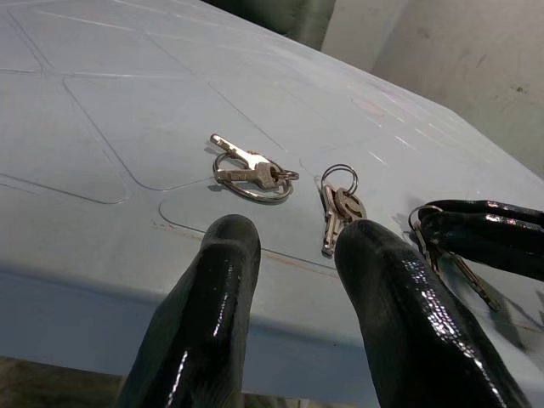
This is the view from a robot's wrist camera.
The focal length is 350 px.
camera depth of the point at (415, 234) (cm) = 21.1
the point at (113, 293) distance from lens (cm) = 10.6
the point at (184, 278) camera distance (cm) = 7.1
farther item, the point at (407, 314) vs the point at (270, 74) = point at (270, 74)
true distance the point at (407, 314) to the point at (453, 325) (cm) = 0.8
